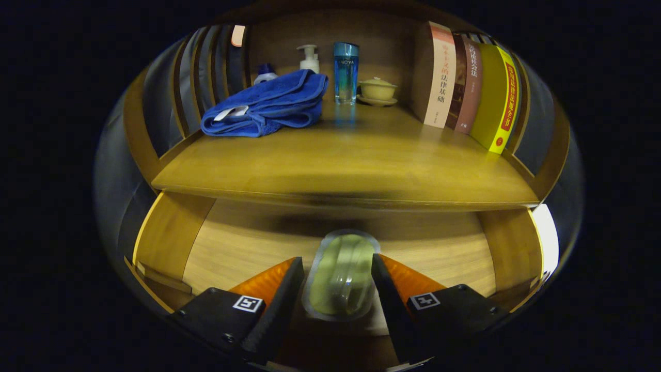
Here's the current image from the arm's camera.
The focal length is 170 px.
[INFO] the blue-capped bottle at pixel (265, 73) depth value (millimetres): 280
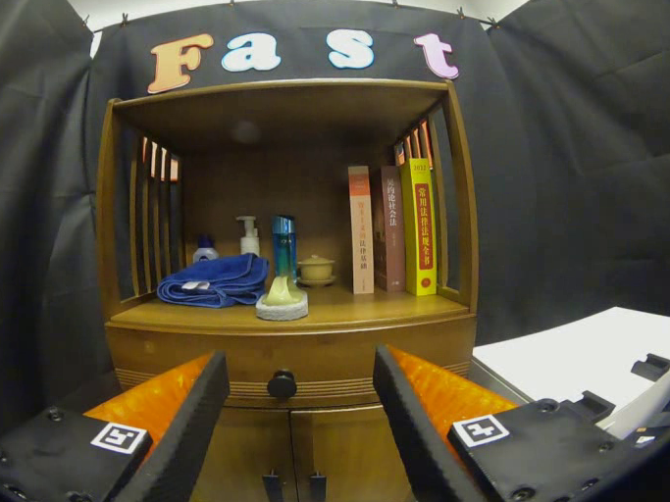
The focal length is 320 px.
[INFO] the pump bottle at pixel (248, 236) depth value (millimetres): 749
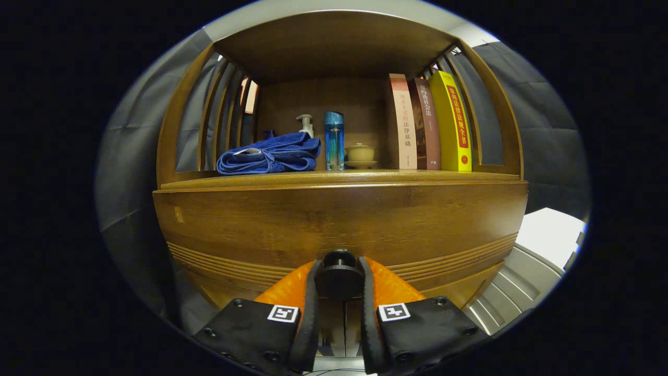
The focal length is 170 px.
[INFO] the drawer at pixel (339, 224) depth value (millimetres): 145
